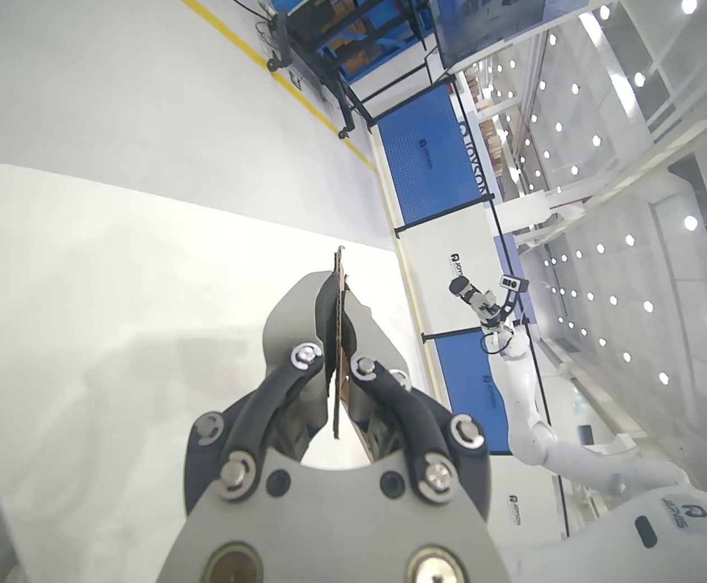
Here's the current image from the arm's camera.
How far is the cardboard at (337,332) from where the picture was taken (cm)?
It's 11.7 cm away.

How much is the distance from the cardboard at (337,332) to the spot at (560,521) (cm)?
Roughly 442.8 cm in a straight line.

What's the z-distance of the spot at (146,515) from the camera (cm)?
Its depth is about 17.9 cm.

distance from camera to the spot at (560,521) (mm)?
Somewhere near 2829 mm.

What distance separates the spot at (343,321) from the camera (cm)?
11.6 cm, roughly.

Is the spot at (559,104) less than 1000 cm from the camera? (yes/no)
Yes

